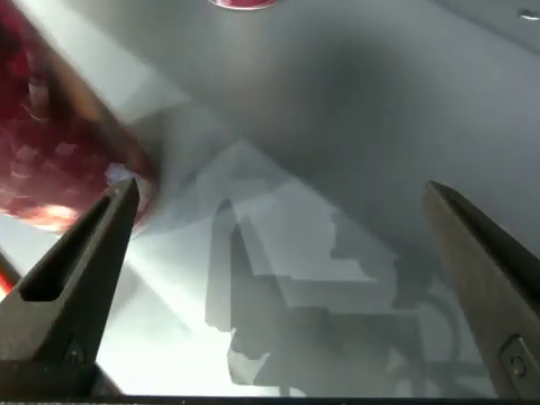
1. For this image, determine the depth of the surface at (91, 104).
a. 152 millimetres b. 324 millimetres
a
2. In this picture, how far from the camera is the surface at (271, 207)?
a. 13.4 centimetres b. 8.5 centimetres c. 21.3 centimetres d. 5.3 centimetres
c
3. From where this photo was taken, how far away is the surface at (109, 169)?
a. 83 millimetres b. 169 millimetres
b
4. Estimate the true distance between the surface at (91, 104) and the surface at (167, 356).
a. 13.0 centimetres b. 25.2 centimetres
a
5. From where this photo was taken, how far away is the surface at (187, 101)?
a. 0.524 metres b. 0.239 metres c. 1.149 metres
b
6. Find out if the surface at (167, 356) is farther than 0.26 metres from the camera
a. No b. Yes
a
